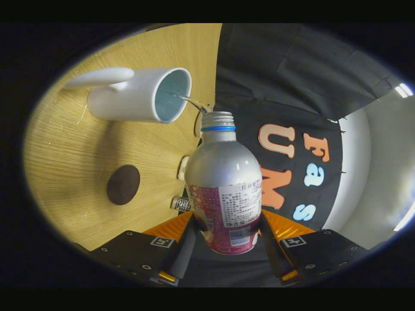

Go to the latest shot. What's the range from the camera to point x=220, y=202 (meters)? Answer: 0.093
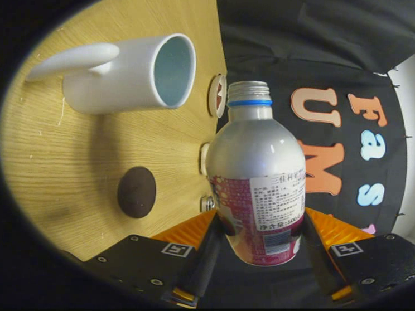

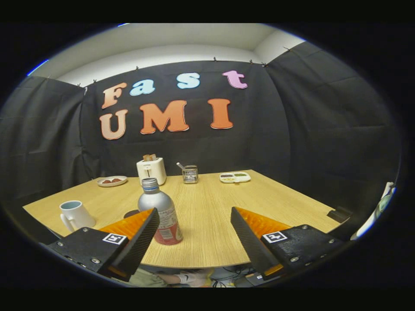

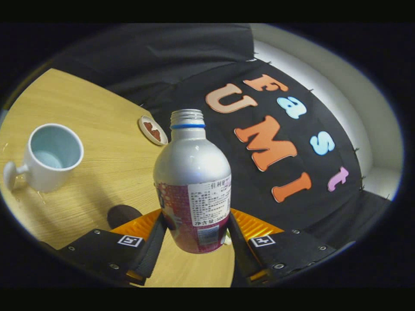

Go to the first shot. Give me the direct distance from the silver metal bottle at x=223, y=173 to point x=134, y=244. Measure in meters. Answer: 0.084
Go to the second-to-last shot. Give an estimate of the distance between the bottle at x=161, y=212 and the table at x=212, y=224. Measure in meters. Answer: 0.179
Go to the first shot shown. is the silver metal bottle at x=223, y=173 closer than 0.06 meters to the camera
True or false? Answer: False.
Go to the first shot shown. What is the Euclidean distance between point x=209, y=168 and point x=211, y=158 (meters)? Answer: 0.009
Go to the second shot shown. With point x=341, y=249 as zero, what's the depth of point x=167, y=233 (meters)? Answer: 0.047
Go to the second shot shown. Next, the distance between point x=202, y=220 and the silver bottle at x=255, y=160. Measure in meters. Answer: 0.070
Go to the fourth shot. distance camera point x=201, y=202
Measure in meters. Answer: 0.096
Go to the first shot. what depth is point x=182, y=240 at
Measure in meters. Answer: 0.080
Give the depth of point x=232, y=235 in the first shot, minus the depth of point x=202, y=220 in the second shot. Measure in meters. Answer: -0.028
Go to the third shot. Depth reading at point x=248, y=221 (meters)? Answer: 0.110
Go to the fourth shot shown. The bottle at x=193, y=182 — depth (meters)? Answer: 0.092
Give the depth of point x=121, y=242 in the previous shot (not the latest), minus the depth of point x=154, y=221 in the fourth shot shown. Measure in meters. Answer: -0.049
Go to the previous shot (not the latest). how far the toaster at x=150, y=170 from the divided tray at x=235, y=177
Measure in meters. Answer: 0.449
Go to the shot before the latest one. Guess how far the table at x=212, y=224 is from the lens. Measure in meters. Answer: 0.327
